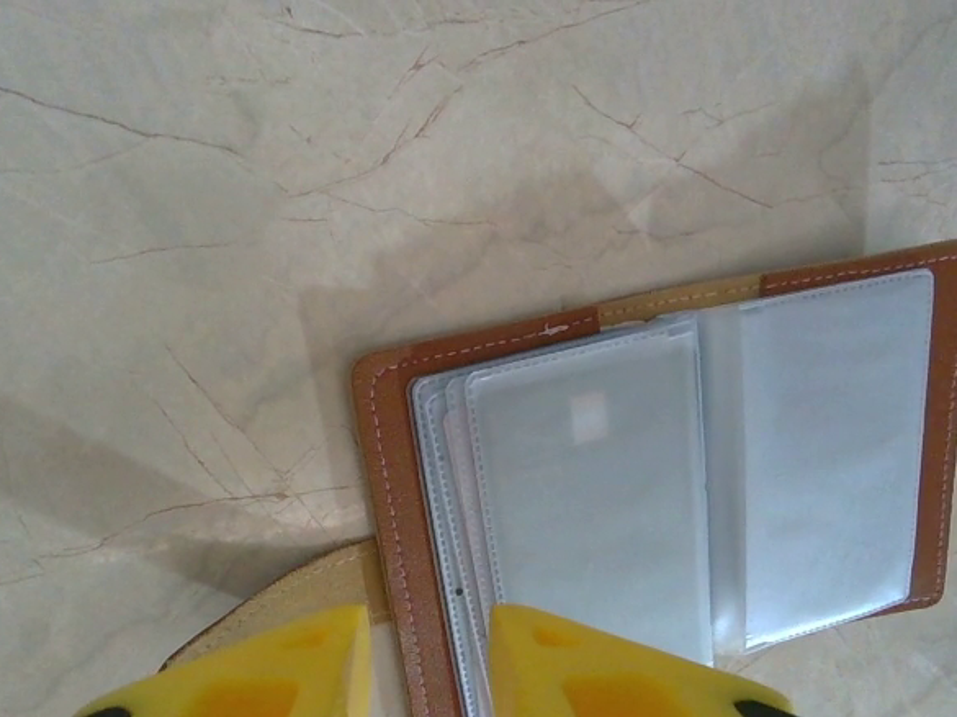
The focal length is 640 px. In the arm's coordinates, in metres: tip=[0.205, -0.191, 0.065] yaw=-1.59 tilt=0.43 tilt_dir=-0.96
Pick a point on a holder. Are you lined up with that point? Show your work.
Holder: at (401, 541)
Where the gripper would land: (346, 513)
Error right in the image: about 0.010 m
Error up in the image: about -0.006 m
Image right, in the arm's axes = (cos(yaw), sin(yaw)) = (cos(-1.59), sin(-1.59)) = (-0.019, -1.000)
Image up, in the arm's axes = (-sin(yaw), cos(yaw)) = (1.000, -0.019)
Move = error right * image right + error up * image up = 0.010 * (-0.019, -1.000) + (-0.006) * (1.000, -0.019) = (-0.006, -0.010) m
Target = tip + move = (0.205, -0.191) + (-0.006, -0.010) = (0.199, -0.201) m
Length of the move = sqrt((-0.006)^2 + (-0.010)^2) = 0.012 m
Lined up (within 0.02 m)? 0.012 < 0.02, so yes
